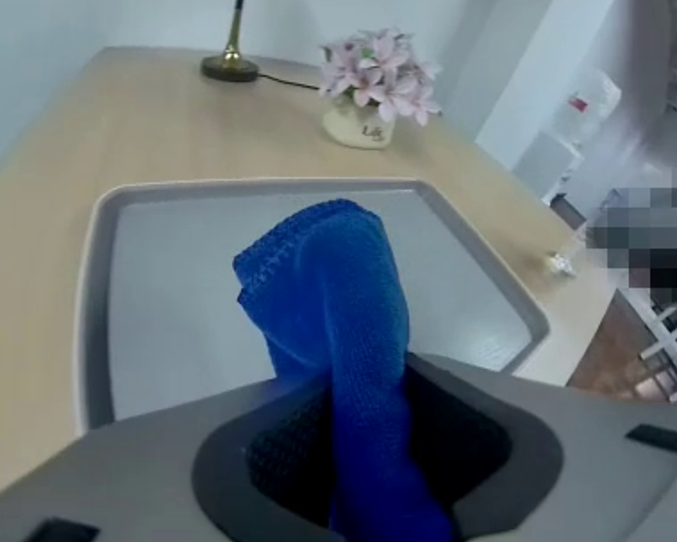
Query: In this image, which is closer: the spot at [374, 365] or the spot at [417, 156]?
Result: spot at [374, 365]
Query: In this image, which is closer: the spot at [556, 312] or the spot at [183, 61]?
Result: spot at [556, 312]
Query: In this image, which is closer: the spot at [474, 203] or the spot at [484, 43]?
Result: spot at [474, 203]
